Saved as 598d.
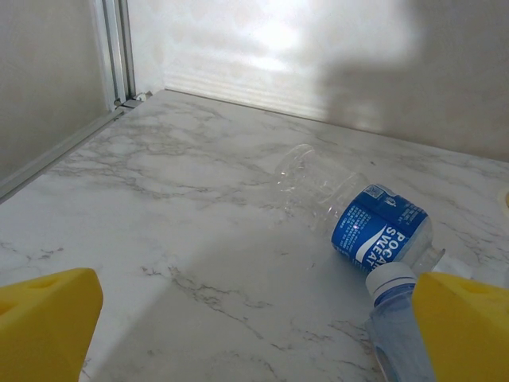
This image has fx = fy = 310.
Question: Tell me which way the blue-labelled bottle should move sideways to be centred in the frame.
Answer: left

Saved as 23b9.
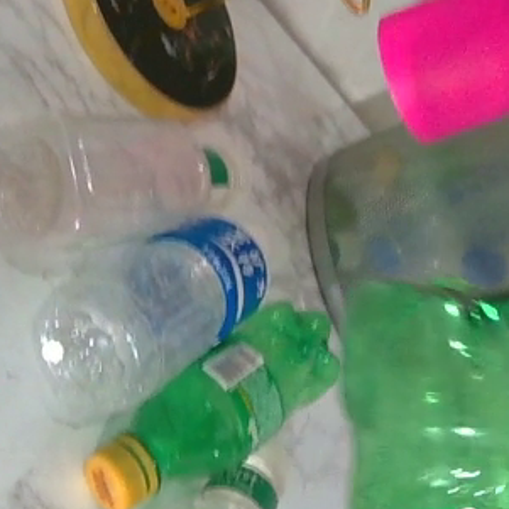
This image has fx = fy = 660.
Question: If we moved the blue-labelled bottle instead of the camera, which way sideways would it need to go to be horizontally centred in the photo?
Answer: right

